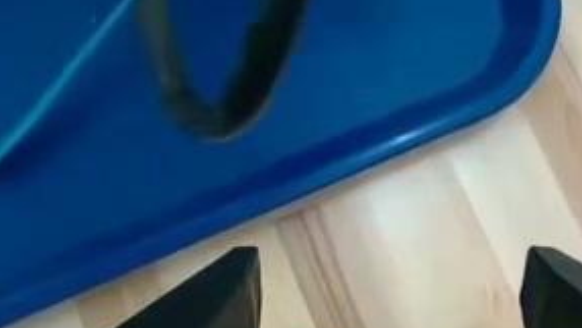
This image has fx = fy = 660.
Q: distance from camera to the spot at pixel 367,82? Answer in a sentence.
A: That's 31.4cm.
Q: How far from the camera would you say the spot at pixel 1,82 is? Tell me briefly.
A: About 30.7cm.
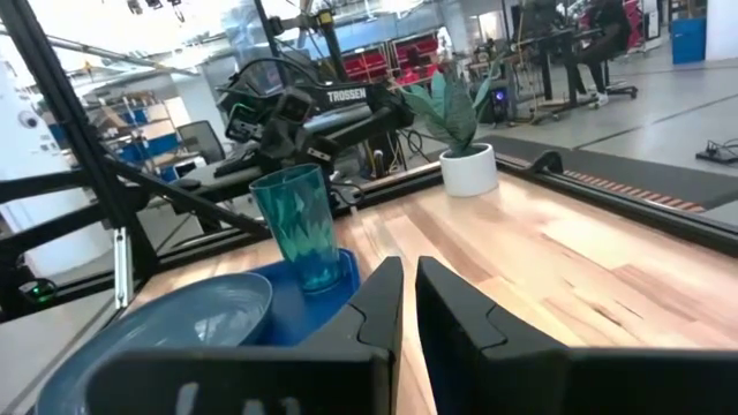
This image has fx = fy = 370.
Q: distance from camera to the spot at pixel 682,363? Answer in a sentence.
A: That's 3.4cm.
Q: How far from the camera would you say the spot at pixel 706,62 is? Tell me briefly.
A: About 503.5cm.
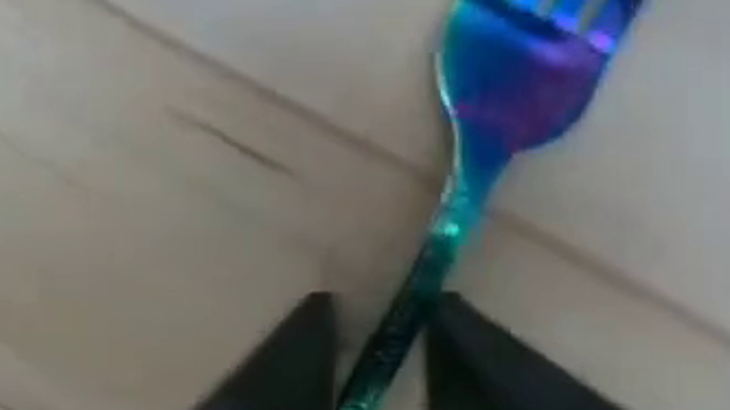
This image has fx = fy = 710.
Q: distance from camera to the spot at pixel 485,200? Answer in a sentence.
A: That's 10.3cm.
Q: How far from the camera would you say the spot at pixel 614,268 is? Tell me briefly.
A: About 10.9cm.
